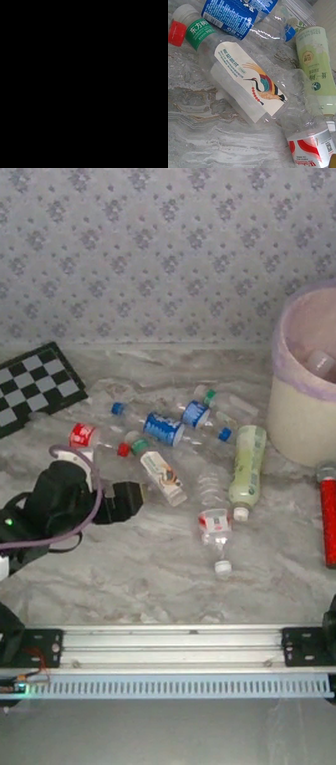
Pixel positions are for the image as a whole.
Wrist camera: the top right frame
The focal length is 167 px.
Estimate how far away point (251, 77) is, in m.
0.22
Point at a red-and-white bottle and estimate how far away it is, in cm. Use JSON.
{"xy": [311, 148], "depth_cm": 24.4}
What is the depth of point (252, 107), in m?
0.21
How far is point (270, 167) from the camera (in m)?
0.26
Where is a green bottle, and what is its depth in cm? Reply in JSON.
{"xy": [317, 71], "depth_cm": 31.6}
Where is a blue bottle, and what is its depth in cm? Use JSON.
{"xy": [233, 14], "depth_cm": 25.2}
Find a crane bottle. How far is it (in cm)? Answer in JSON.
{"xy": [249, 80], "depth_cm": 21.8}
